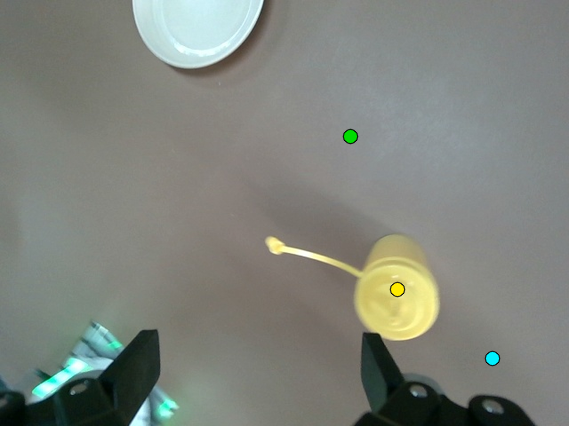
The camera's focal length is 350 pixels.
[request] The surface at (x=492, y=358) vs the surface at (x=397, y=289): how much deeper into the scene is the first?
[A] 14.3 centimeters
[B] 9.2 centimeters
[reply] A
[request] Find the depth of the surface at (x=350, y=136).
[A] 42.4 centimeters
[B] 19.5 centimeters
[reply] A
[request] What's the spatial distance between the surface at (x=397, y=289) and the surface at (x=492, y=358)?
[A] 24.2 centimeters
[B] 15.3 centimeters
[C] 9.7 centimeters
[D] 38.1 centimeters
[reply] A
